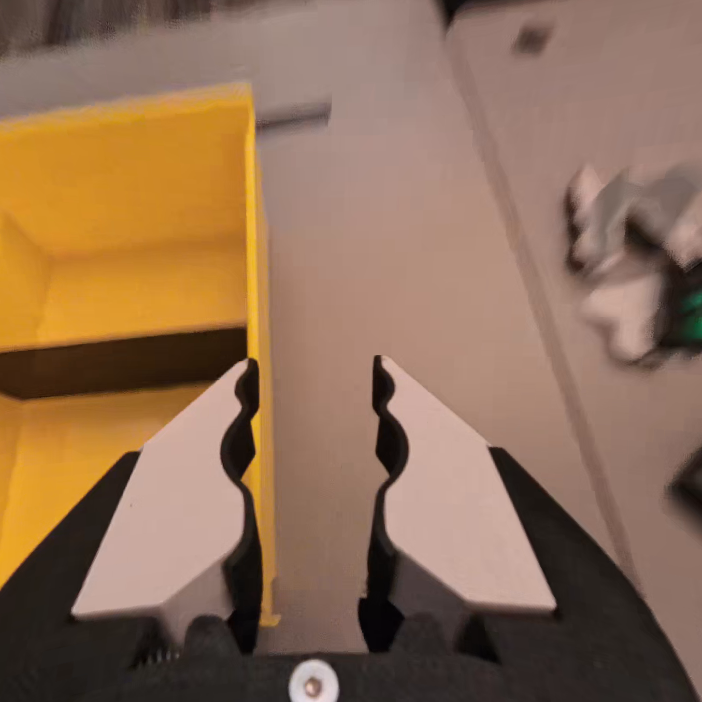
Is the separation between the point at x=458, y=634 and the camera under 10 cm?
Yes

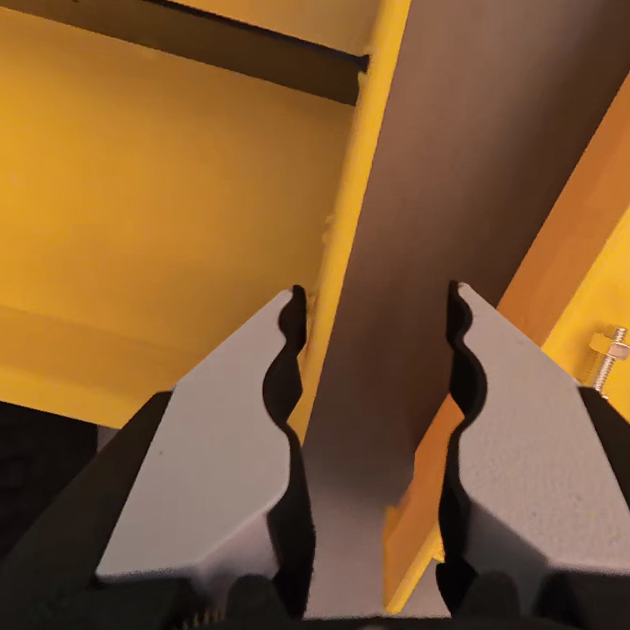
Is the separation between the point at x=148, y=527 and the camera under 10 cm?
Yes

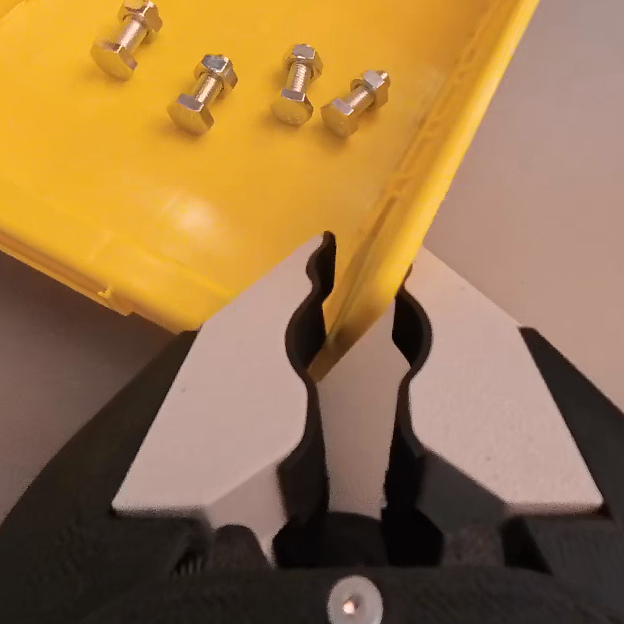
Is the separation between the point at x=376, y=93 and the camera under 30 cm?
Yes

